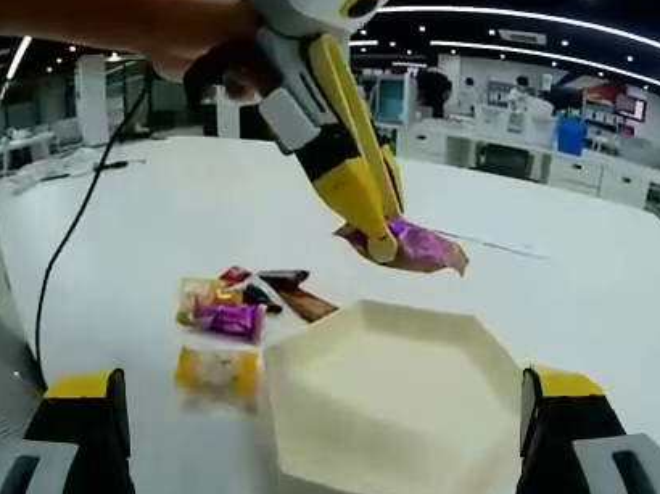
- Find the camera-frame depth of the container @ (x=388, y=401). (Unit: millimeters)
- Estimated at 247 mm.
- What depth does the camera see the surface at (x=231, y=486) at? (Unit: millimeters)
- 175 mm from the camera.
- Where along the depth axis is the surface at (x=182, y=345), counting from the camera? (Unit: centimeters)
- Its depth is about 30.0 cm.
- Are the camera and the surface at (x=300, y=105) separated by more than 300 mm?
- no
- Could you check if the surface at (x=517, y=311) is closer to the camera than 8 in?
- no
